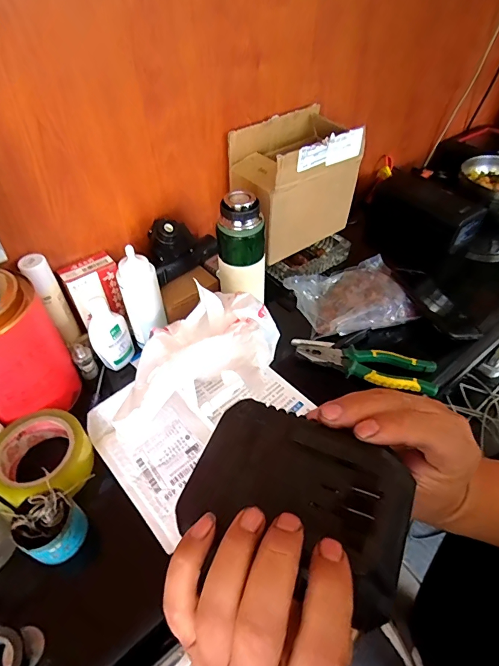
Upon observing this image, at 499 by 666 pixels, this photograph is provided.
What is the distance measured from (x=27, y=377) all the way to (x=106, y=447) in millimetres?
123

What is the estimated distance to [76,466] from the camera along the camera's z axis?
0.452m

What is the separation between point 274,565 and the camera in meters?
0.173

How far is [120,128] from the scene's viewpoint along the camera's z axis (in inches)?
19.56

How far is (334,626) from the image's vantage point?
164 mm

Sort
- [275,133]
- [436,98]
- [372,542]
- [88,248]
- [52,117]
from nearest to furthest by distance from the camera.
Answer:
[372,542] < [52,117] < [88,248] < [275,133] < [436,98]

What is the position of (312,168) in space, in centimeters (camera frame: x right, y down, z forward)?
(9.3, -24.2, 57.9)

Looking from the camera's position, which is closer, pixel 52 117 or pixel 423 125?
pixel 52 117

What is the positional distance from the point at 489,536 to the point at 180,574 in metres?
0.249

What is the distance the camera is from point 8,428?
46.1 cm

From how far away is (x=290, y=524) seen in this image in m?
0.190

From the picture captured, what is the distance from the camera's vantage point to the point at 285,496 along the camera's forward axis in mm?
226

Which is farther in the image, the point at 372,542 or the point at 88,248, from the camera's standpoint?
the point at 88,248

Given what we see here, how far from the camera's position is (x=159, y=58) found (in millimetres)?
476

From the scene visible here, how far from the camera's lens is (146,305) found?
0.545 meters

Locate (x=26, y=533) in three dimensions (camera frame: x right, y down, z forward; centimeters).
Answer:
(-22.0, 19.8, 39.0)

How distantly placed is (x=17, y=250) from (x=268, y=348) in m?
0.340

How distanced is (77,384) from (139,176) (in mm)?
301

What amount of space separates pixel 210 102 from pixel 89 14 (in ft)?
0.576

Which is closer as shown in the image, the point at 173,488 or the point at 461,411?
the point at 173,488

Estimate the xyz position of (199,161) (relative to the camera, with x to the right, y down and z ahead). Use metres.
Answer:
(-0.074, -0.254, 0.581)

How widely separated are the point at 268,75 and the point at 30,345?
505 millimetres

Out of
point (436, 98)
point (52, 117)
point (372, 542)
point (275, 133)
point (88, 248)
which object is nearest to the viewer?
point (372, 542)
